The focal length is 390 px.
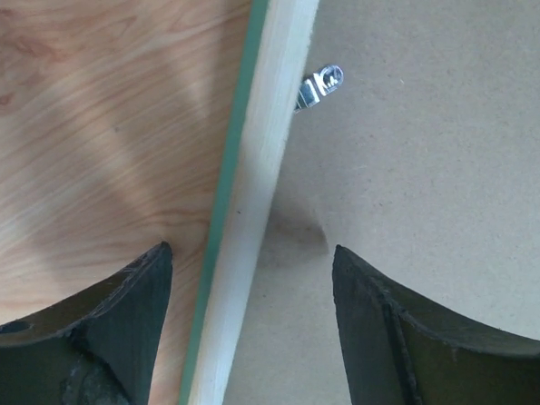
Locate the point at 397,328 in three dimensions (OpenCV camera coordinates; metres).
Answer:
(0.027, 0.027, 0.084)

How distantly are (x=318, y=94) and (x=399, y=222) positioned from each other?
69mm

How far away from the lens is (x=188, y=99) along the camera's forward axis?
129mm

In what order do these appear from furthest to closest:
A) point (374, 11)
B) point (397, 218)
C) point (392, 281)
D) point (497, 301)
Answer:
point (497, 301)
point (397, 218)
point (374, 11)
point (392, 281)

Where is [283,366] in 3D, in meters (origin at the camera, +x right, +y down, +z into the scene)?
(0.006, 0.080, 0.190)

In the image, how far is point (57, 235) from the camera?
0.445 ft

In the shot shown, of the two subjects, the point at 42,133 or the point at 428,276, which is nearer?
the point at 42,133

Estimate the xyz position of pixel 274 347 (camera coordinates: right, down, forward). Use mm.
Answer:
(2, 68, 183)

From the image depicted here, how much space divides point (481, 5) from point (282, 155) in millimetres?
86

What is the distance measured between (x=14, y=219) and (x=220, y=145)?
74mm

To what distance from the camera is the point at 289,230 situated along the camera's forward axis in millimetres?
159

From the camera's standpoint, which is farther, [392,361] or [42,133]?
[42,133]

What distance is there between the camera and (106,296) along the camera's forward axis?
0.091 metres

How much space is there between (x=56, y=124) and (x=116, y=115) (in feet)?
0.061

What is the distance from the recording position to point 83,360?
69 millimetres

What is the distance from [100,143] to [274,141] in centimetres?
5.8

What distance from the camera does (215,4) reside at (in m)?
0.120

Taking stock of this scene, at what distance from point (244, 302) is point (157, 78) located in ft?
0.296

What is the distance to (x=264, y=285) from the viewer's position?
0.547 ft

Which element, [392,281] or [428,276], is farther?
[428,276]

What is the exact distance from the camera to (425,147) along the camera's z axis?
0.518 feet

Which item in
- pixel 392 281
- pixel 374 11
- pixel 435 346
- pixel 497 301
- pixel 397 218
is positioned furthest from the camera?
pixel 497 301

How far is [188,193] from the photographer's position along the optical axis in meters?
0.143
